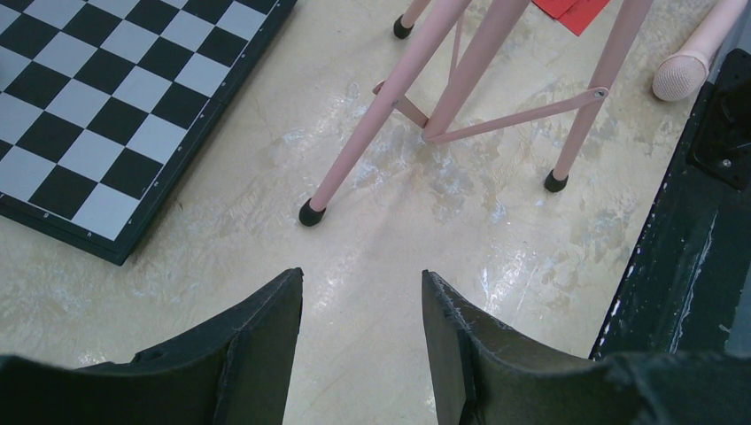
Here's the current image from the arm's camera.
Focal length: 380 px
From the camera's view, the hand is located, with respect to the tripod leg at pixel x=437, y=27, on the left.
toward the black-and-white chessboard at pixel x=123, y=70, the camera-relative depth direction for the tripod leg at pixel x=437, y=27: farther
In this photo, the way the tripod leg at pixel x=437, y=27 must go, left or right, to reach the black-and-white chessboard at pixel x=123, y=70 is left.
